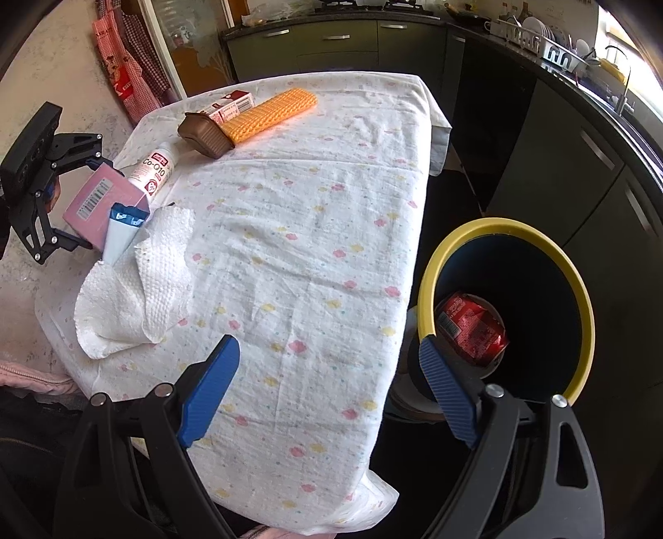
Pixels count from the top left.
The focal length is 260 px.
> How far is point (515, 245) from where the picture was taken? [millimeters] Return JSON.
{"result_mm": 248}
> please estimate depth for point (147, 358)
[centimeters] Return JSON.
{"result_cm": 16.6}
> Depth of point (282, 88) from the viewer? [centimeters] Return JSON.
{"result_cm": 34.8}
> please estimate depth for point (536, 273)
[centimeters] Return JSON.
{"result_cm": 24.6}
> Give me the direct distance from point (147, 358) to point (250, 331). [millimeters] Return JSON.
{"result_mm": 103}
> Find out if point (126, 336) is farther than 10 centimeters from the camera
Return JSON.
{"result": true}
